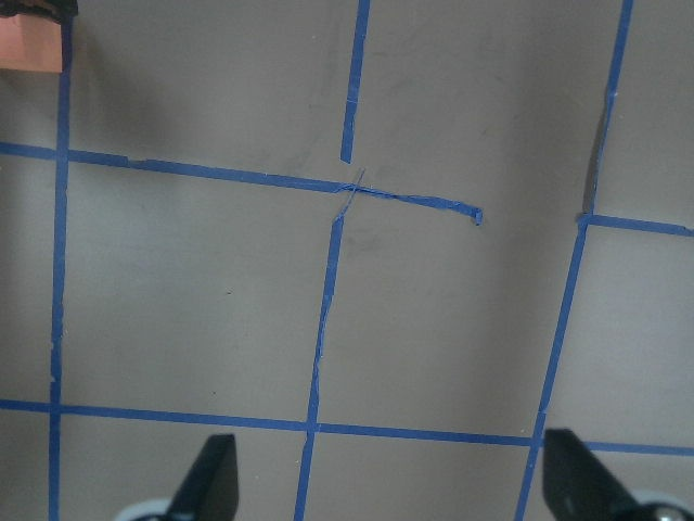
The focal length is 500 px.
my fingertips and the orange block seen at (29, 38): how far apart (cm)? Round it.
39
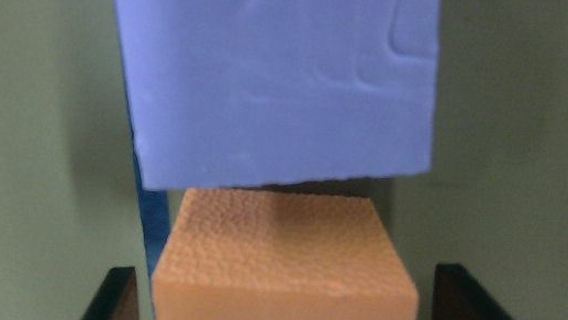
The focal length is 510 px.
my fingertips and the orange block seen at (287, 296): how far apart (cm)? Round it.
5
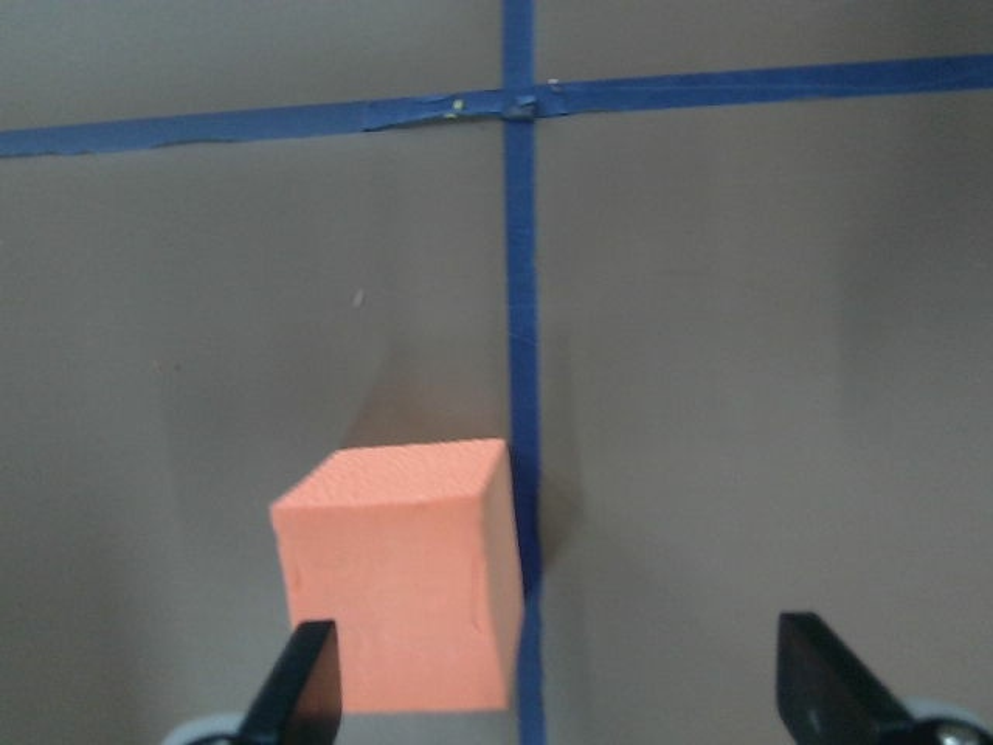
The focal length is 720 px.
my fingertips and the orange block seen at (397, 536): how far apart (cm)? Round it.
5
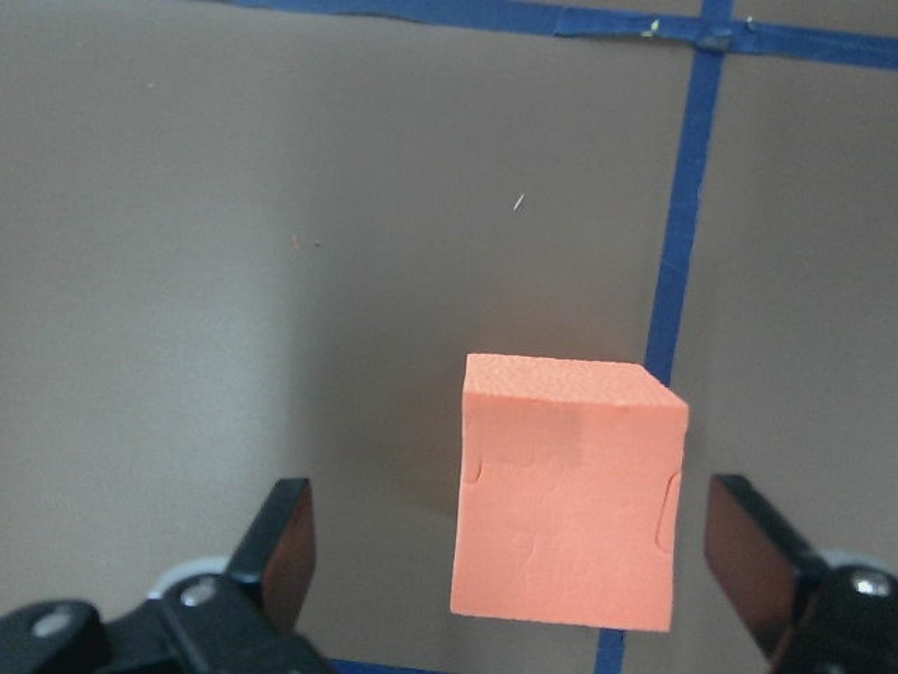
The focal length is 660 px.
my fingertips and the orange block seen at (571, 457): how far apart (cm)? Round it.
2
